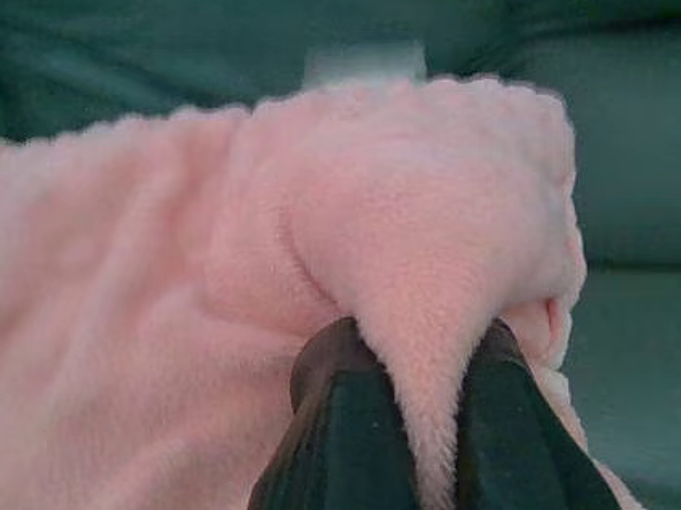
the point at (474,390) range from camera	6.7 cm
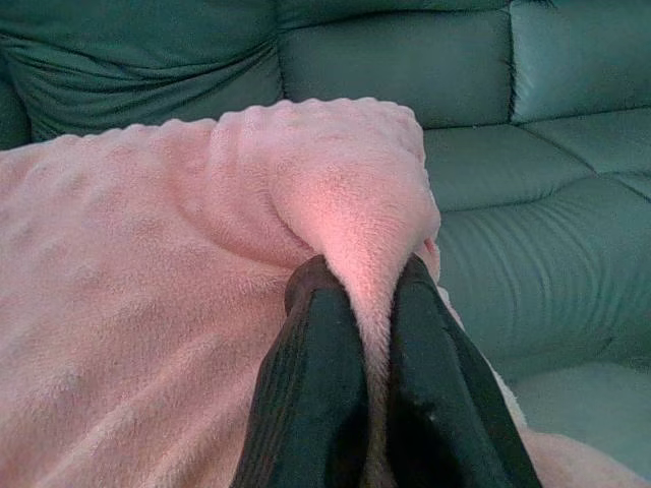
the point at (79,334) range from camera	9.5 cm
